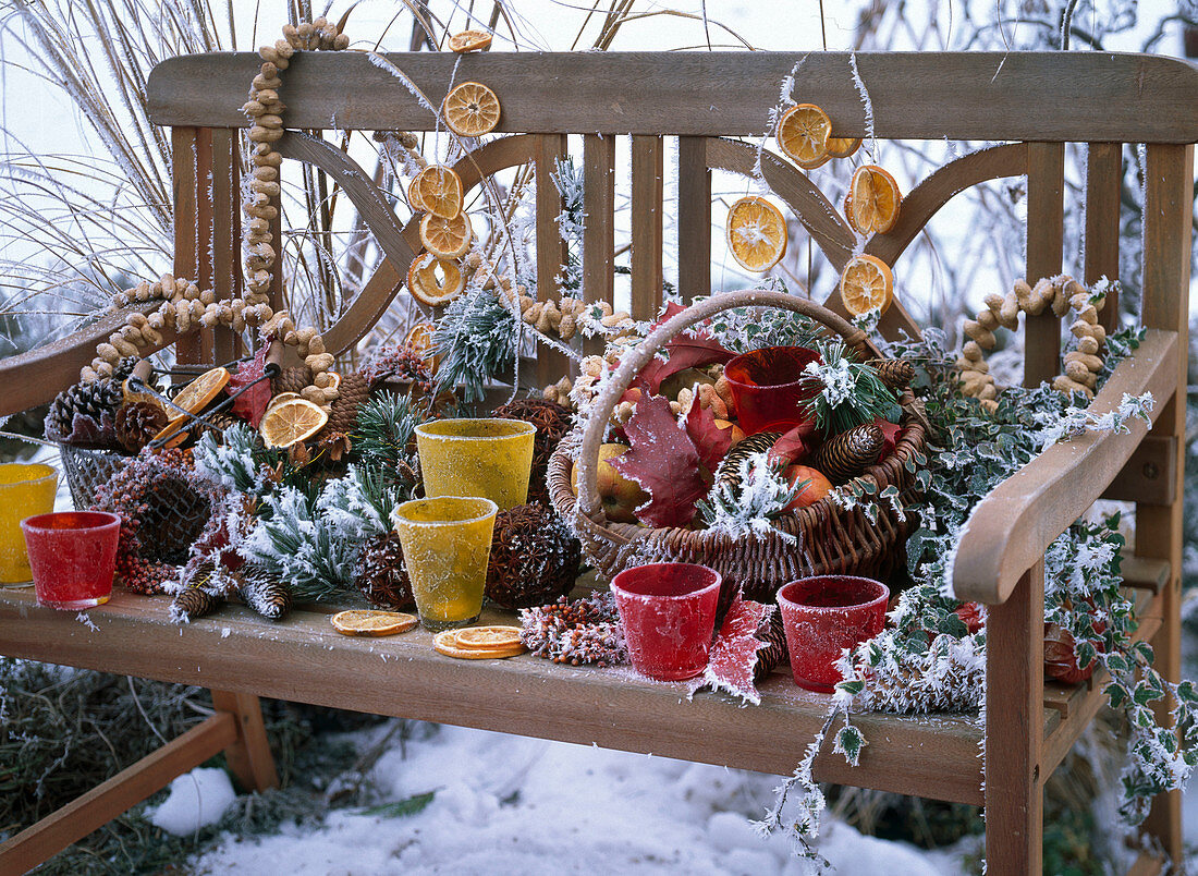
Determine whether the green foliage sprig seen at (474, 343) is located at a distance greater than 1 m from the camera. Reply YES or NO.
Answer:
YES.
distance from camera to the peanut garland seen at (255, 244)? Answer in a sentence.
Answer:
I'd estimate 2.03 m.
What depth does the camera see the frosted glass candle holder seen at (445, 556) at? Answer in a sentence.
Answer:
The camera is 1.49 m from the frosted glass candle holder seen at (445, 556).
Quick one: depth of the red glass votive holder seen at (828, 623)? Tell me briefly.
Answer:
Maybe 1.37 m.
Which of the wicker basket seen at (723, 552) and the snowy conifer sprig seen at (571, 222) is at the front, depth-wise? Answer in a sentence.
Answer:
The wicker basket is nearer.
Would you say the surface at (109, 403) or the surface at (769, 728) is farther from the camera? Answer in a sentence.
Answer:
The surface at (109, 403) is farther.
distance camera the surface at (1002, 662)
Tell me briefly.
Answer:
Roughly 1.29 m from the viewpoint.
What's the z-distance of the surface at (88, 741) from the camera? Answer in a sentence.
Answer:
It's roughly 2.29 m from the lens.
